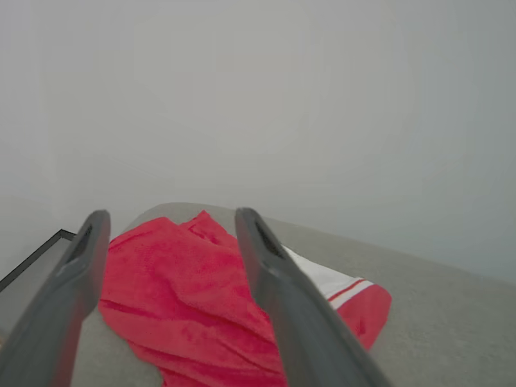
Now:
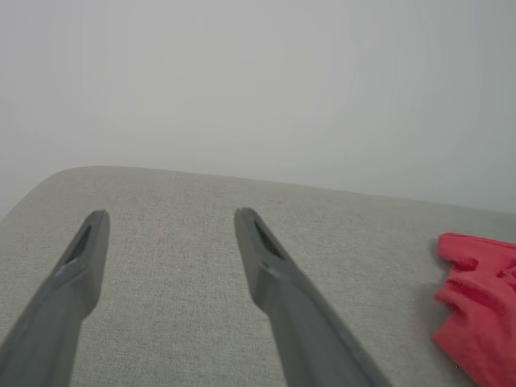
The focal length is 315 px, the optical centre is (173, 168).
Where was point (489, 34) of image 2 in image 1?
out of view
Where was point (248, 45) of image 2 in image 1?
[395, 98]
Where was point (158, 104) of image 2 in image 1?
[272, 146]
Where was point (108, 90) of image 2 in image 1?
[220, 125]
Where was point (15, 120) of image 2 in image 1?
[121, 140]
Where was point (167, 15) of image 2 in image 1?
[302, 56]
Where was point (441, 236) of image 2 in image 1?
out of view
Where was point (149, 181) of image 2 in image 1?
hidden
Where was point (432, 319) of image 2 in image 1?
out of view
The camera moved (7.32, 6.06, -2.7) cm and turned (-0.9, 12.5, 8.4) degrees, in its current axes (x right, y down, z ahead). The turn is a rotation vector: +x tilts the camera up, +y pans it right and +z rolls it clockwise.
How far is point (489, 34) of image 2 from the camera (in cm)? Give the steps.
Match in image 1: out of view, so can't triangulate
Depth ≈ 48.3 cm
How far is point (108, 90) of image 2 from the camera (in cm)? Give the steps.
Match in image 1: (220, 125)
Lens distortion: small
Corrected for the turn = (220, 125) rotated by (0.9, -12.5, -8.4) degrees = (144, 119)
Disparity in x = 144 - 108 = 36 px
Pixels from centre = 144 - 173 = -29 px
Depth = (focal length · move right - pixels from centre · move ahead) / disparity = (315 · 7.32 - (-29) · (-2.7)) / 36 = (2305.8 - 78.3) / 36 = 2227.5 / 36 = 61.9 cm
